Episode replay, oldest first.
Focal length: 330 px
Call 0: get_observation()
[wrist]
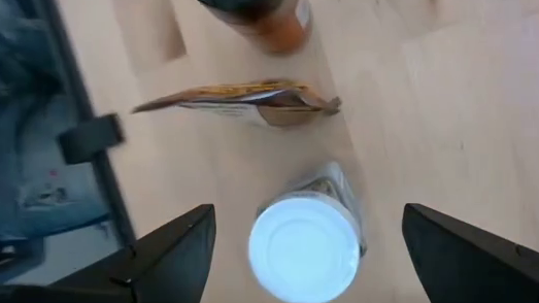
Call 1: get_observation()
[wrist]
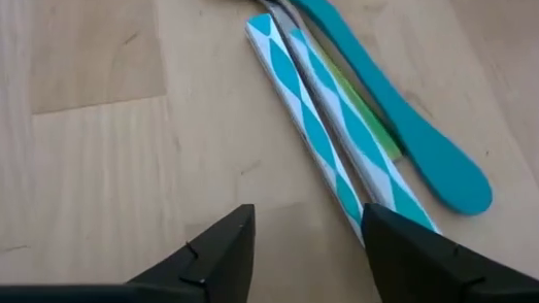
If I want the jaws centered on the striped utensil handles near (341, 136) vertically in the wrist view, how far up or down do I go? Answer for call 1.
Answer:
2.1 cm up
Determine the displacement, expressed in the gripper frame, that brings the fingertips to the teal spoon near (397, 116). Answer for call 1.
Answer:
3.6 cm to the right / 2.6 cm up / 3.0 cm forward
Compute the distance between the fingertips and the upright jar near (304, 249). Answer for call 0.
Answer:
2.8 cm
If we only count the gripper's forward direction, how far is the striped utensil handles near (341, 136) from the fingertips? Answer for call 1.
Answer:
2.0 cm
